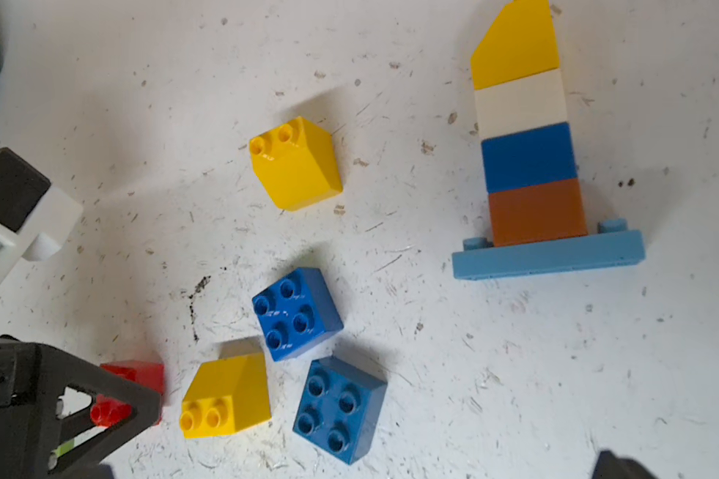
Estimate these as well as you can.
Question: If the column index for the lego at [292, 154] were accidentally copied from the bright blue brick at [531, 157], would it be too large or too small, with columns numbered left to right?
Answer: Too large

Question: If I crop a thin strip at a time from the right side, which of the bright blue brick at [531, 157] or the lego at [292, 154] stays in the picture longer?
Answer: The lego

